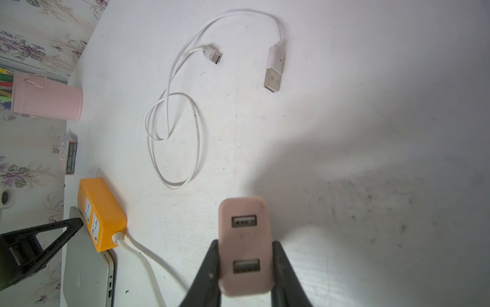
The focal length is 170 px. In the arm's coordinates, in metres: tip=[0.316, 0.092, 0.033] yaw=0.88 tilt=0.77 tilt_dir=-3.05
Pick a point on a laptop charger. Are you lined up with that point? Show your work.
Laptop charger: at (242, 212)
Where the gripper would land if it went straight down: (274, 229)
Offset right in the image ≈ 0.003 m
Offset up in the image ≈ 0.021 m
Image right, in the arm's axes = (cos(yaw), sin(yaw)) = (cos(0.88), sin(0.88)) = (0.637, 0.771)
Image up, in the arm's axes = (-sin(yaw), cos(yaw)) = (-0.771, 0.637)
Move = offset right * image right + offset up * image up = 0.003 * (0.637, 0.771) + 0.021 * (-0.771, 0.637) = (-0.014, 0.016) m
Goal = tip + move = (0.316, 0.092) + (-0.014, 0.016) = (0.302, 0.108) m
Length of the move = sqrt((-0.014)^2 + 0.016^2) = 0.021 m
Lined up (within 0.02 m)? 0.021 >= 0.02, so no
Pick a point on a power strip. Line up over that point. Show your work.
Power strip: at (103, 212)
Where the gripper would land if it went straight down: (274, 229)
Offset right in the image ≈ -0.270 m
Offset up in the image ≈ -0.028 m (measured in the arm's xy plane; from this camera angle, the point appears above the landing spot)
Image right, in the arm's axes = (cos(yaw), sin(yaw)) = (cos(0.88), sin(0.88)) = (0.637, 0.771)
Image up, in the arm's axes = (-sin(yaw), cos(yaw)) = (-0.771, 0.637)
Move = offset right * image right + offset up * image up = -0.270 * (0.637, 0.771) + (-0.028) * (-0.771, 0.637) = (-0.150, -0.226) m
Goal = tip + move = (0.316, 0.092) + (-0.150, -0.226) = (0.166, -0.134) m
Length of the move = sqrt((-0.150)^2 + (-0.226)^2) = 0.271 m
Lined up already (within 0.02 m)? 0.271 >= 0.02, so no
